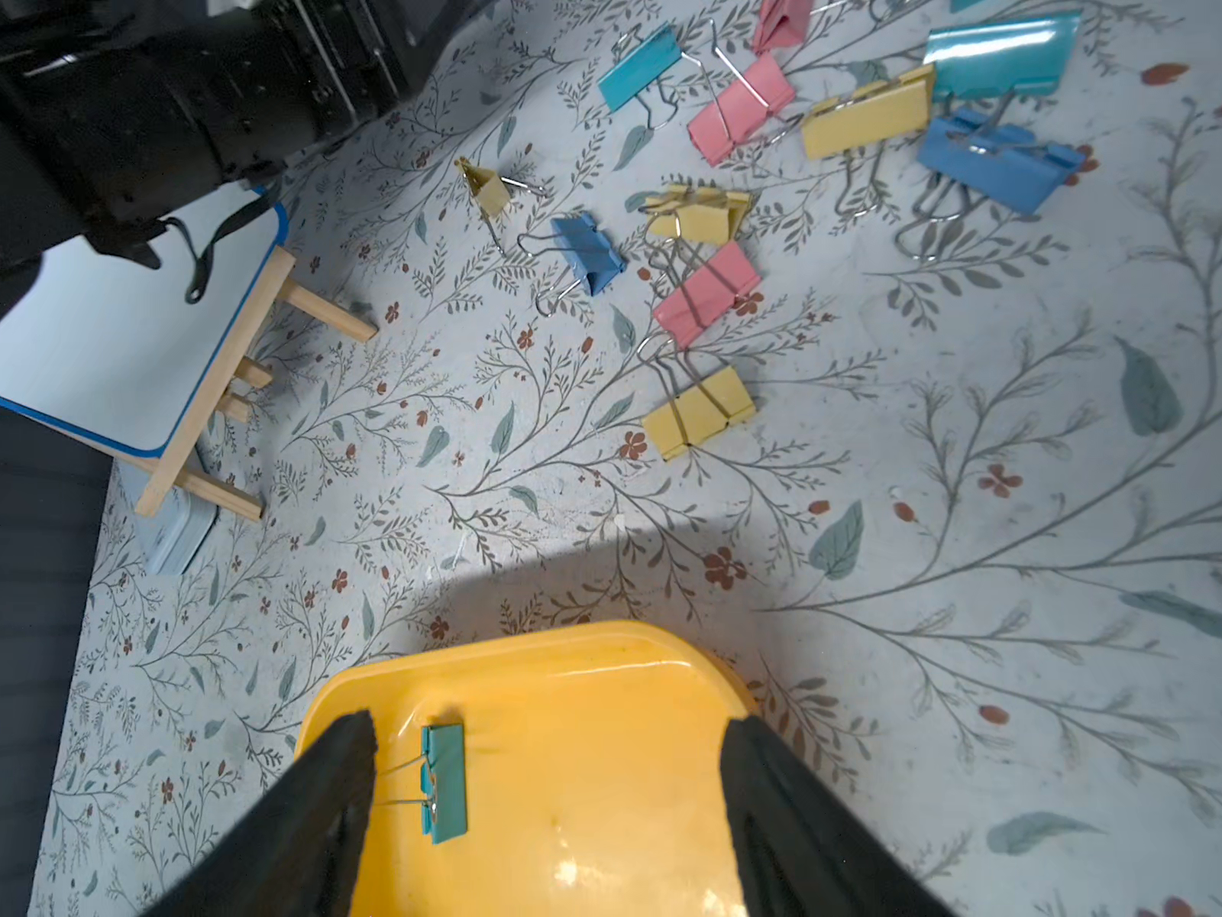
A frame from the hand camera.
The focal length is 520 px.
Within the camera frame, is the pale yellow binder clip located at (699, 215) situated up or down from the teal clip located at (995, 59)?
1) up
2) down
2

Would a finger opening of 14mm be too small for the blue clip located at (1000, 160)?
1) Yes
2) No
1

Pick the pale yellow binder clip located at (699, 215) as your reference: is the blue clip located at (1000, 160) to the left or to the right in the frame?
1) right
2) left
1

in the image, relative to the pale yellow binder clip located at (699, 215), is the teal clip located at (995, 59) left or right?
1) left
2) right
2

